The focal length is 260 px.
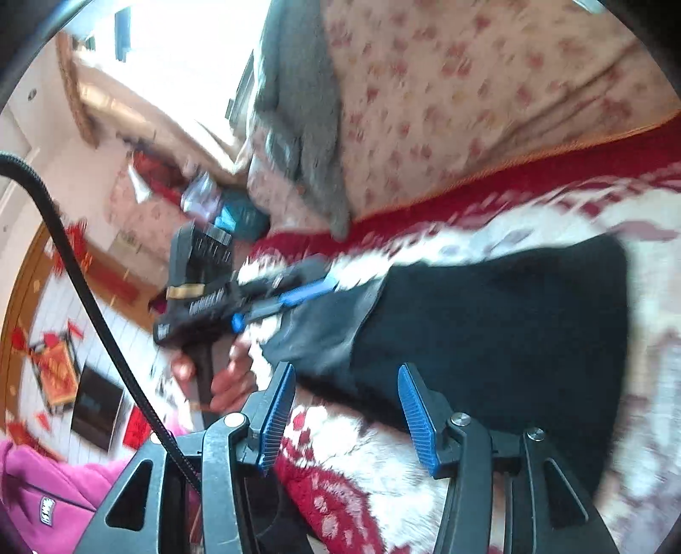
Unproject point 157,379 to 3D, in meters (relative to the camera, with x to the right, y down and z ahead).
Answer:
(-1.485, 0.630, 1.660)

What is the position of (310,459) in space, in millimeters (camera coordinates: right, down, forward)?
(-36, 177, 255)

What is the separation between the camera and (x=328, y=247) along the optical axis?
0.666m

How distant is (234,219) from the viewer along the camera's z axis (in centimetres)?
108.2

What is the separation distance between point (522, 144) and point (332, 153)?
39.5 centimetres

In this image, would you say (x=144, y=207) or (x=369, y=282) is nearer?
(x=369, y=282)

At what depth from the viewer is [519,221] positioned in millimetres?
205

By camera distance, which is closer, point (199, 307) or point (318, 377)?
point (199, 307)

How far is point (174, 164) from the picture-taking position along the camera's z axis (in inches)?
41.94

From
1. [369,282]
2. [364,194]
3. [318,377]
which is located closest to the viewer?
[318,377]

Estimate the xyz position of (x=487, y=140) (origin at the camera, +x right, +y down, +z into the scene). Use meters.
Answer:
(0.203, -0.225, 0.275)

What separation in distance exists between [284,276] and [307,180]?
0.489 m

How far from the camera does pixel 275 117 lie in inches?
20.26

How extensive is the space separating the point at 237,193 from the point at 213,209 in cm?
16.5

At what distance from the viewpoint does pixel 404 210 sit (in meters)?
0.460

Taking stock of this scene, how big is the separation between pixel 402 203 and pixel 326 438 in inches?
16.57

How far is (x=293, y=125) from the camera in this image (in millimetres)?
519

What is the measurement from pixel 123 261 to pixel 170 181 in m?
1.029

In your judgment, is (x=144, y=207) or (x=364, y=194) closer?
(x=364, y=194)

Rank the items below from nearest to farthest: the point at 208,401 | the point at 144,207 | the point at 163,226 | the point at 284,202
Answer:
the point at 208,401, the point at 284,202, the point at 144,207, the point at 163,226

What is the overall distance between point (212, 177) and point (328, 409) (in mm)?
1187

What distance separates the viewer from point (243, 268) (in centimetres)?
94.6

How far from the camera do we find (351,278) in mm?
437
